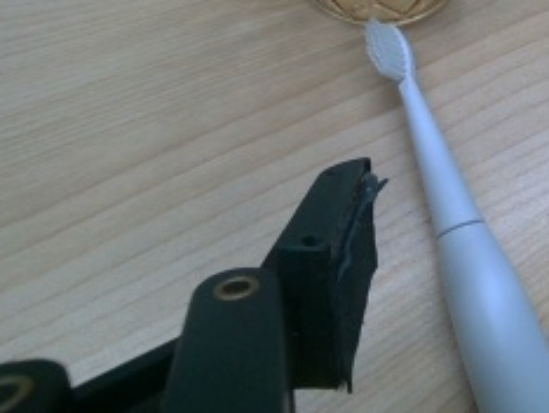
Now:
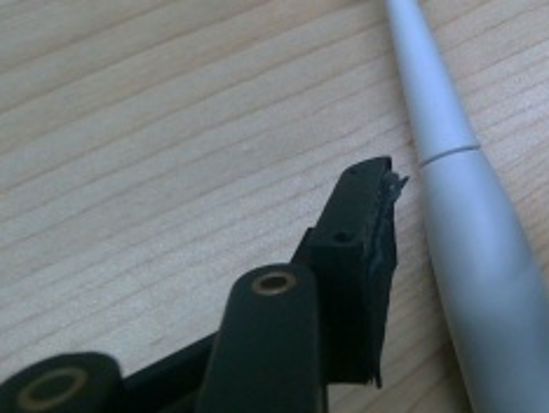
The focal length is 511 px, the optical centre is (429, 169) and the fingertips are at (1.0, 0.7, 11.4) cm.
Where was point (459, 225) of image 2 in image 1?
[469, 283]
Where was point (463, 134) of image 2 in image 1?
[470, 210]
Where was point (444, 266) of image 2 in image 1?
[459, 318]
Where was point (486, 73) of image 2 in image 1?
[487, 164]
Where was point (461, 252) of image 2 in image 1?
[472, 304]
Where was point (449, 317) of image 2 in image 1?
[464, 355]
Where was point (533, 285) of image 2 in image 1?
[535, 327]
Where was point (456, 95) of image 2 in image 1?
[463, 180]
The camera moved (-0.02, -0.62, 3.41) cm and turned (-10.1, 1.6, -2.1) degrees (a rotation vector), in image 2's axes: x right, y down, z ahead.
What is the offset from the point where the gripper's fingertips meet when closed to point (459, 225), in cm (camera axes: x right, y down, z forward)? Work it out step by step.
In image 1: (469, 283)
Lens distortion: small
Corrected for the turn = (469, 283) rotated by (10.1, -1.6, 2.1) degrees = (451, 192)
Disparity in y = 192 - 225 = -33 px
Pixels from centre = 192 - 169 = 23 px
Depth = (focal length * move down - pixels from centre * move ahead) / disparity = (511 * (-0.62) - 23 * 3.41) / (-33) = (-316.82 - 78.43) / (-33) = -395.25 / (-33) = 12.0 cm
Right of the camera = (x - centre x) * depth / focal length = (459 - 429) * 12.0 / 511 = 0.7 cm
Down from the camera = (y - centre y) * depth / focal length = (225 - 169) * 12.0 / 511 = 1.3 cm
Offset = (right, down, depth) - fingertips = (0.7, 1.3, 12.0) - (1.0, 0.7, 11.4) = (-0.3, 0.6, 0.6) cm
Would closing now pinch that exact spot? yes
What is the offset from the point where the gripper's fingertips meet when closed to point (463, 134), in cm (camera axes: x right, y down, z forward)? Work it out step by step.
In image 1: (470, 210)
Lens distortion: small, but the shift is too small to rely on once the turn is undone
Depth by eye: about 12.8 cm
Right of the camera = (x - centre x) * depth / focal length = (463 - 429) * 12.8 / 511 = 0.9 cm
Down from the camera = (y - centre y) * depth / focal length = (134 - 169) * 12.8 / 511 = -0.9 cm
Offset = (right, down, depth) - fingertips = (0.9, -0.9, 12.8) - (1.0, 0.7, 11.4) = (-0.1, -1.6, 1.4) cm
Would closing now pinch that exact spot? no
